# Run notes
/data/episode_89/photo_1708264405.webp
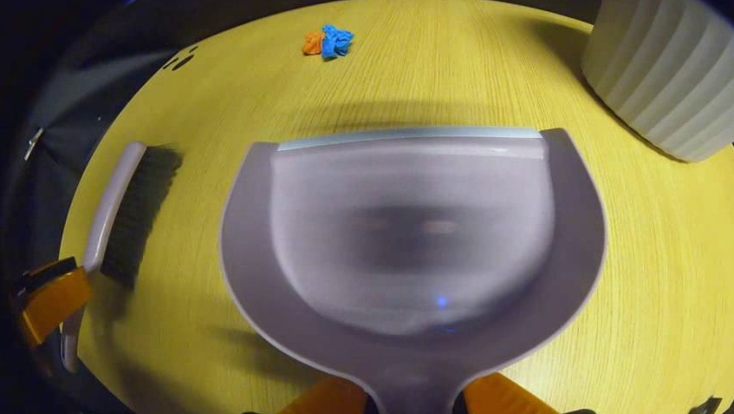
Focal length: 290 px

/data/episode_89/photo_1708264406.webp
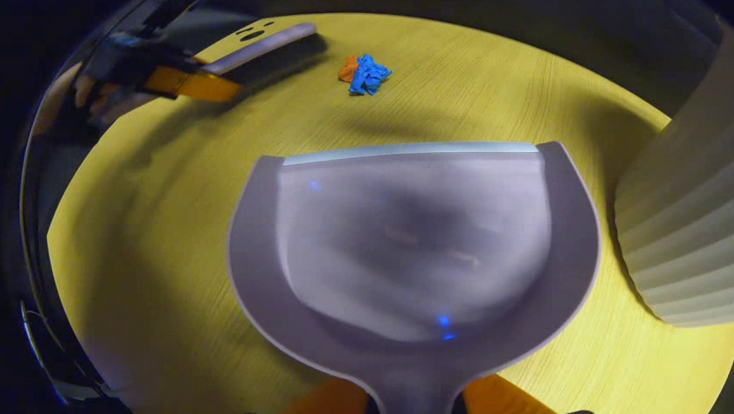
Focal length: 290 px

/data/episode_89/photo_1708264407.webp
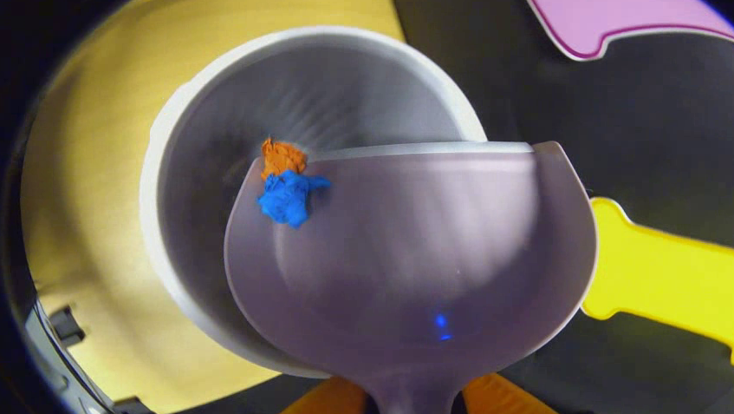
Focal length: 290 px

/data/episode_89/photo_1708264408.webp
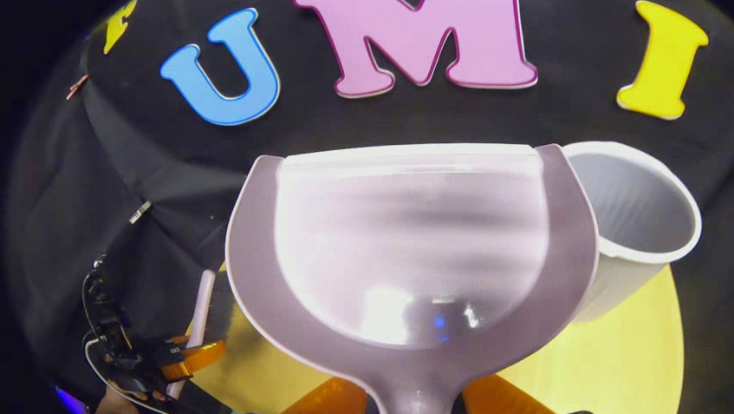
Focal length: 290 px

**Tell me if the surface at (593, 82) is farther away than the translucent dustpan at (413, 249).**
yep

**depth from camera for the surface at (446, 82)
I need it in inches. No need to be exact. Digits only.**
16

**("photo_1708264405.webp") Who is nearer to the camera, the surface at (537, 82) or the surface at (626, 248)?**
surface at (626, 248)

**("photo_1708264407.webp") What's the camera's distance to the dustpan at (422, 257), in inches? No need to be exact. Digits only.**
6

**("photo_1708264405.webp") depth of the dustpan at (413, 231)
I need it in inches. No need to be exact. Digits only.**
6

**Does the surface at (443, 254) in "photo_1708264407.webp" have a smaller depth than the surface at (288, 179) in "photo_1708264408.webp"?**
yep

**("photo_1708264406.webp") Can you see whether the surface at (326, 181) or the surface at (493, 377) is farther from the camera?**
surface at (326, 181)

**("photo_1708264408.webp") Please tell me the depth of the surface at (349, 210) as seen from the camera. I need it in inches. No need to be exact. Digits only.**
7

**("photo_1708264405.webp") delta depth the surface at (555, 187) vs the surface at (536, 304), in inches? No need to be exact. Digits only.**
1

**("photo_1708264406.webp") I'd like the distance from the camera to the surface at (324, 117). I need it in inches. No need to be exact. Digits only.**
10

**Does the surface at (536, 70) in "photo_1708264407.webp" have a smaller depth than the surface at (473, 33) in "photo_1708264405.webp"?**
yep

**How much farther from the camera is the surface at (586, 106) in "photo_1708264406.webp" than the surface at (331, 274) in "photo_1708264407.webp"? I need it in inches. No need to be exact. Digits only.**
3

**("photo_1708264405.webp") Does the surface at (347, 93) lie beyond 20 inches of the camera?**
nope

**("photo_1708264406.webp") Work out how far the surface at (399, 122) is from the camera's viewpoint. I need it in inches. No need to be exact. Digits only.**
9

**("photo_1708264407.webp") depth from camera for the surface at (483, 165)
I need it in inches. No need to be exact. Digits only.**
6

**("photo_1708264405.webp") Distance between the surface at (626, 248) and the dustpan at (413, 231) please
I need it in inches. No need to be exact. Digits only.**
6

